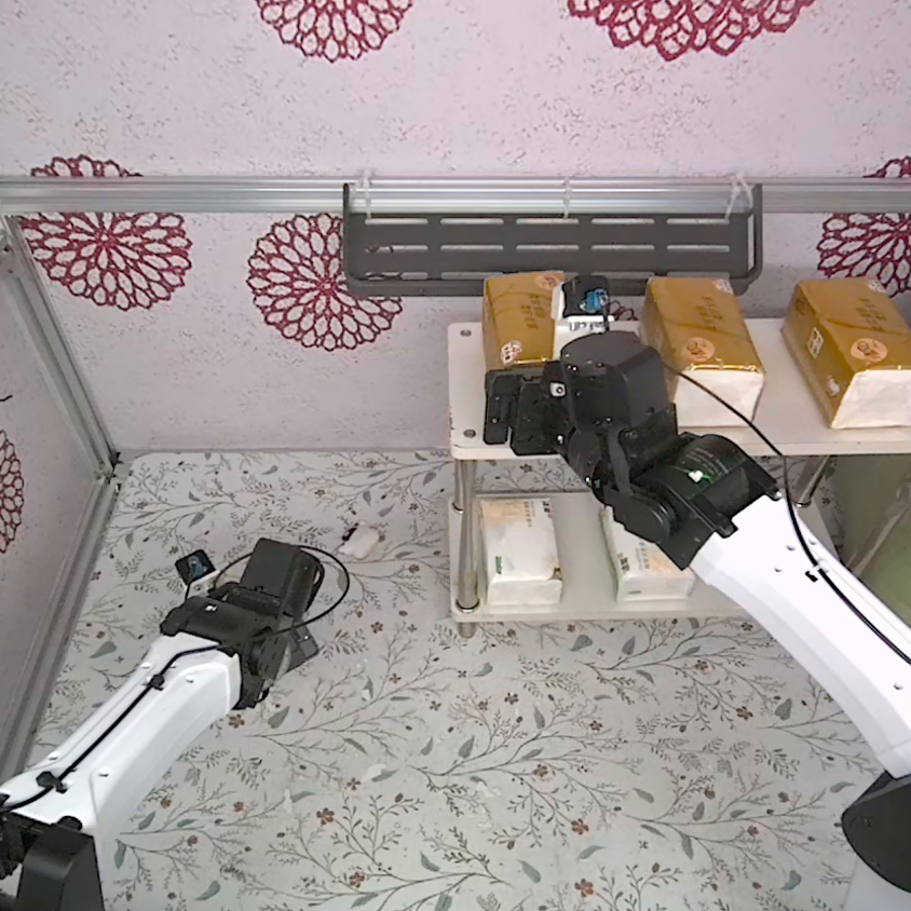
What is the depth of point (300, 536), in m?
1.14
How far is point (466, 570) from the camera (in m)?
0.93
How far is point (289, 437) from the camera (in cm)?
125.9
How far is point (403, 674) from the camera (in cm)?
100.1
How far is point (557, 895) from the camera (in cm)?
83.3
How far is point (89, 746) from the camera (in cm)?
48.9
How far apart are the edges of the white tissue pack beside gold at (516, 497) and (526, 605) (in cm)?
14.3
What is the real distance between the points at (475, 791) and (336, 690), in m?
0.21
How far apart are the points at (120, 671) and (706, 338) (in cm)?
78.5
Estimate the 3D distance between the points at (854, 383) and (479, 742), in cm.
54.9
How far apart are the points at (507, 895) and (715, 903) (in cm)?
21.4
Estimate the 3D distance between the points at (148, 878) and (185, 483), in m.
0.58
